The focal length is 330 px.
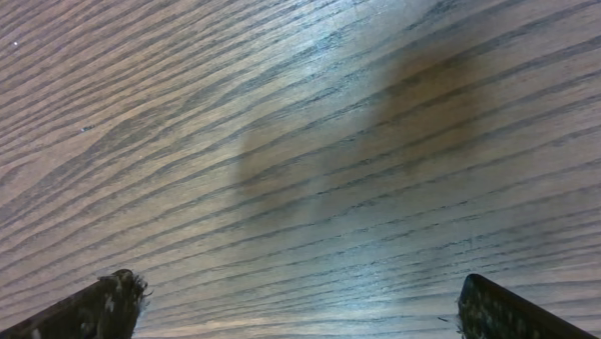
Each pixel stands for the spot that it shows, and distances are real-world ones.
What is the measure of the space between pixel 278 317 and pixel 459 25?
0.516ft

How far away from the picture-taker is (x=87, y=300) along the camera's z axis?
0.243 feet

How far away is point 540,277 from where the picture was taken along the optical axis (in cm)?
13.2

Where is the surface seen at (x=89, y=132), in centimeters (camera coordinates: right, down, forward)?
(-10.5, -1.8, 16.2)

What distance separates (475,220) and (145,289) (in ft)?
0.589

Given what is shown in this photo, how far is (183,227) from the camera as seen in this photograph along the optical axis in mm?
167

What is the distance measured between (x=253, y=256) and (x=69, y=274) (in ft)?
0.418

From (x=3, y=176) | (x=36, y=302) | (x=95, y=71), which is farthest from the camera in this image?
(x=36, y=302)

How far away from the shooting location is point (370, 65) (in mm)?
122

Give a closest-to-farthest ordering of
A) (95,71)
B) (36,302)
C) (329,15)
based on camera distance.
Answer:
(329,15), (95,71), (36,302)

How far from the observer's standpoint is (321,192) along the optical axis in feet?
0.468

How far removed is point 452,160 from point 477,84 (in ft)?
0.096

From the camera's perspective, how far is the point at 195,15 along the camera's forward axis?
0.431ft

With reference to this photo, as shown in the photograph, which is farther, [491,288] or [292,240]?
[292,240]

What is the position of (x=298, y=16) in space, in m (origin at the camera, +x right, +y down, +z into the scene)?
(-0.001, -0.058, 0.122)

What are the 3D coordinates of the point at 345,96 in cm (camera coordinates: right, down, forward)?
(1.8, -2.9, 12.7)

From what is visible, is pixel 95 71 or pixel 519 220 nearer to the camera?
pixel 519 220

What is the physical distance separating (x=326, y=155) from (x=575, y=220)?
0.099 meters

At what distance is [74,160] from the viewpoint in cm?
17.0

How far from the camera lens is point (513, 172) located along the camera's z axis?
12.1cm

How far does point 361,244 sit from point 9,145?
196 mm

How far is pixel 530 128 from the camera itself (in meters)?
0.115

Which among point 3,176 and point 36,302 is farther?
point 36,302
